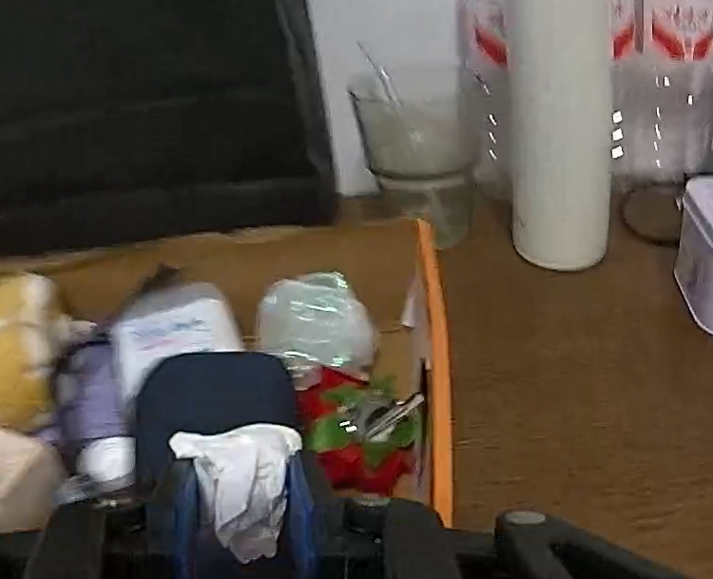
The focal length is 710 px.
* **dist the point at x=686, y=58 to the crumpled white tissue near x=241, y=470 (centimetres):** 45.2
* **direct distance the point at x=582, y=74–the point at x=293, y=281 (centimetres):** 19.7
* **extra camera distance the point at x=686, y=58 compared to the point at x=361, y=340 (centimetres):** 10.5
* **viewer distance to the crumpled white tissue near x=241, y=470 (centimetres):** 13.0
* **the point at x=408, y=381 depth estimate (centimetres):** 35.9
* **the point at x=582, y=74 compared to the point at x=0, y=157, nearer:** point at x=582, y=74
